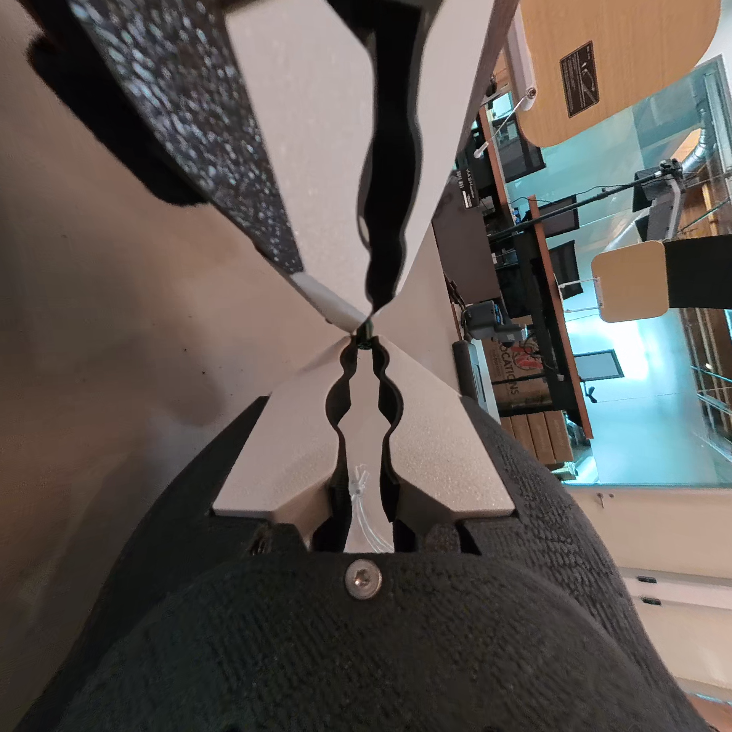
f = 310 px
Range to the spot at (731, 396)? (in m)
2.951 m
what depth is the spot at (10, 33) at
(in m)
0.099 m
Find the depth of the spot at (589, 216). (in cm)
308.7 cm
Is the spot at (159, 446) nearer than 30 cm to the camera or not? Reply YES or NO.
YES
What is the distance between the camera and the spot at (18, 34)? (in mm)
100 mm
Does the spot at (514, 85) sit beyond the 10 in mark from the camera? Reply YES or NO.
YES
